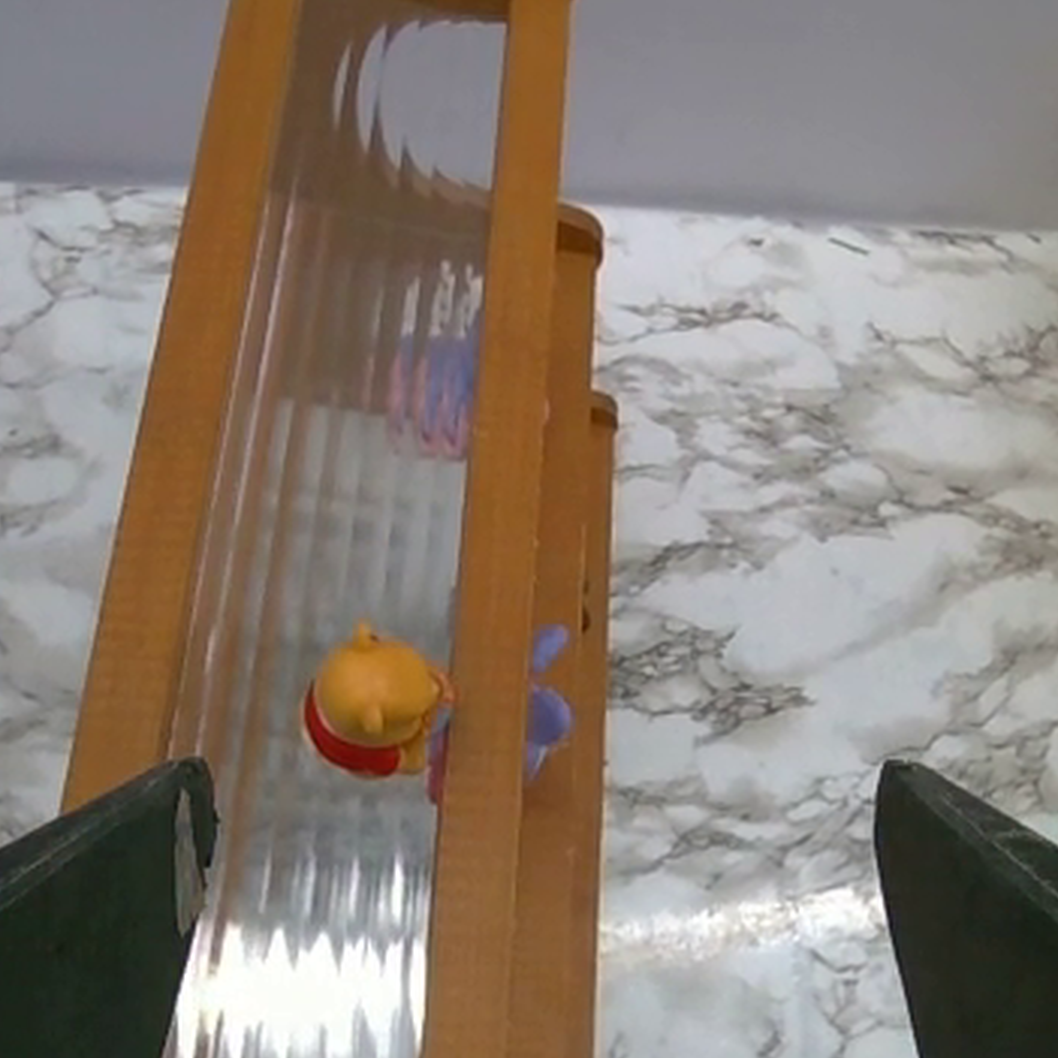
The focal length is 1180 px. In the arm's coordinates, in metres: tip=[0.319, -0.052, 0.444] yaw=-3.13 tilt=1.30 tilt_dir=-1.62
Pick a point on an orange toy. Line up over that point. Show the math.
Orange toy: pixel (378, 697)
Going straight down, the gripper lands at: (426, 957)
Gap right in the image ≈ -0.016 m
Gap up in the image ≈ 0.045 m
Image right, in the arm's axes = (cos(yaw), sin(yaw)) = (cos(-3.13), sin(-3.13)) = (-1.000, -0.012)
Image up, in the arm's axes = (-sin(yaw), cos(yaw)) = (0.012, -1.000)
Move = gap right · image right + gap up · image up = -0.016 · (-1.000, -0.012) + 0.045 · (0.012, -1.000) = (0.017, -0.045) m
New position = tip + move = (0.319, -0.052) + (0.017, -0.045) = (0.336, -0.097) m
Distance to move = √(0.017² + (-0.045)²) = 0.048 m
Lined up before moving (within 0.02 m)? 0.048 ≥ 0.02, so no
